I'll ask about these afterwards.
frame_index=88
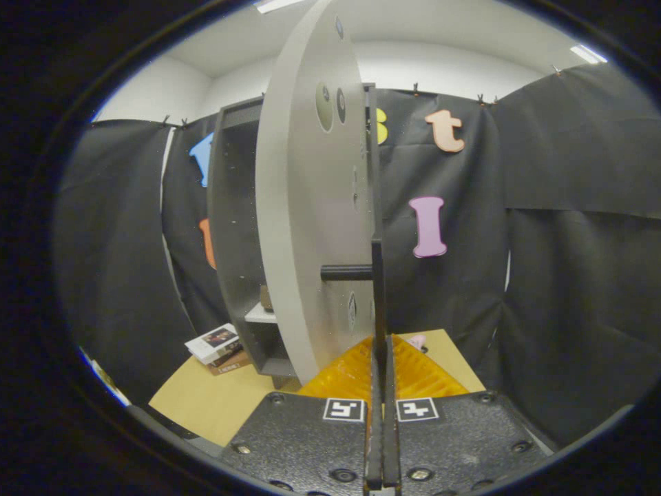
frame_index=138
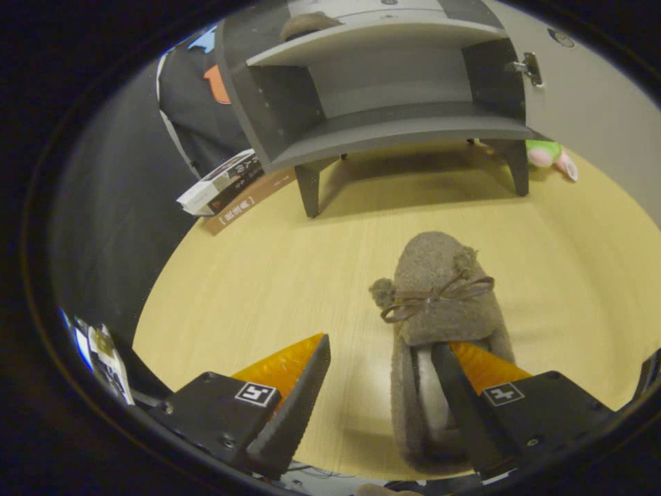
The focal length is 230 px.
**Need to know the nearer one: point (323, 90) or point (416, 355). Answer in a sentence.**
In this photo, of point (323, 90) and point (416, 355), the one closer to the camera is point (416, 355).

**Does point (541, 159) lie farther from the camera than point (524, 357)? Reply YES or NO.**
YES

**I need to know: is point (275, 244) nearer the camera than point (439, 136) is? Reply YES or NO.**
NO

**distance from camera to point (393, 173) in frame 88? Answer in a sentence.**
Measured from the camera, point (393, 173) in frame 88 is 77.2 centimeters away.

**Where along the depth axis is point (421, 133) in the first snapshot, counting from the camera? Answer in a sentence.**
Point (421, 133) in the first snapshot appears at a camera distance of 73.6 centimeters.

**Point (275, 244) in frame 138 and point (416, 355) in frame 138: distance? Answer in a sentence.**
The straight-line distance between point (275, 244) in frame 138 and point (416, 355) in frame 138 is 29.2 centimeters.

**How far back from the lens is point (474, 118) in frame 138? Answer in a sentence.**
Point (474, 118) in frame 138 has a depth from the camera of 21.3 centimeters.

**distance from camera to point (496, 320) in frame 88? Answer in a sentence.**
In camera coordinates, point (496, 320) in frame 88 has a depth of 78.0 centimeters.

